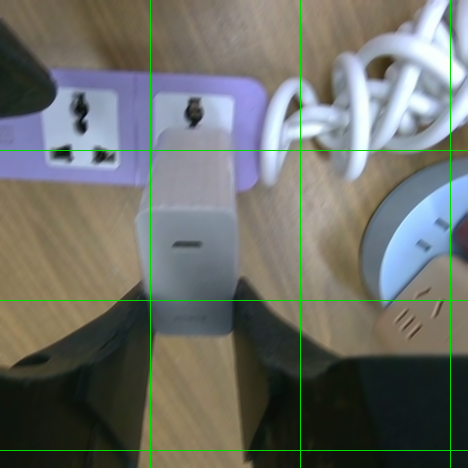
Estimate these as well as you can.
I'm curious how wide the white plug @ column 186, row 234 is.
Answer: 1.1 inches
